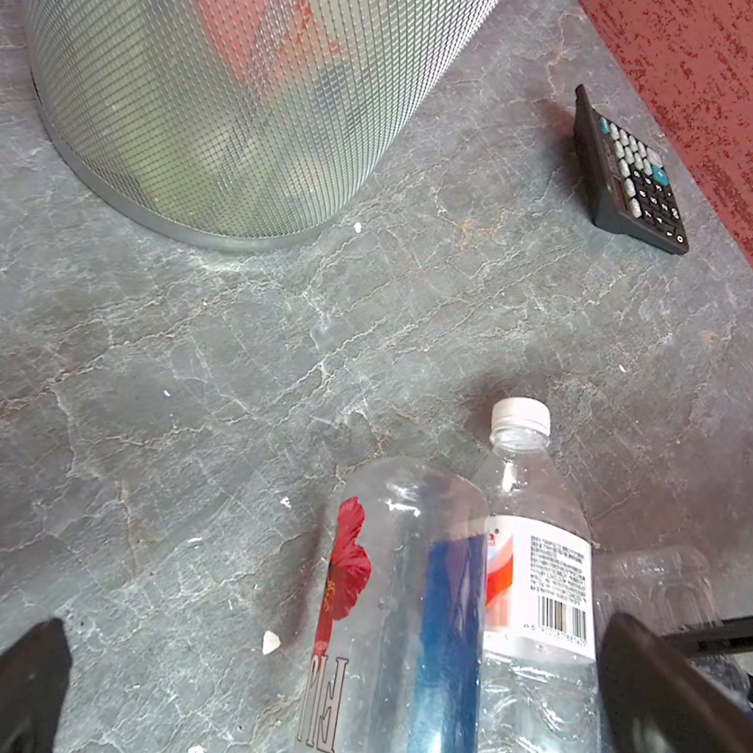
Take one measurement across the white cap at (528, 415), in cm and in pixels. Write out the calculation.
True size ~ 3.1 cm
Edge pixels: (492, 413), (550, 417)
Size in the image = sqrt((550 - 492)**2 + (417 - 413)**2) = 58 px
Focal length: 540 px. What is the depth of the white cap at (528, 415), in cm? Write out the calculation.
Distance from the camera = focal length * true size / size in the image = 540 * 3.1 / 58 = 28.9 cm
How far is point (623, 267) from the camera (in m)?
0.475
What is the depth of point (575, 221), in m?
0.474
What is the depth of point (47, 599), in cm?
22.2
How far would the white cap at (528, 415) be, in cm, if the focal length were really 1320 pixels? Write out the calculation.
Distance from the camera = focal length * true size / size in the image = 1320 * 3.1 / 58 = 70.6 cm
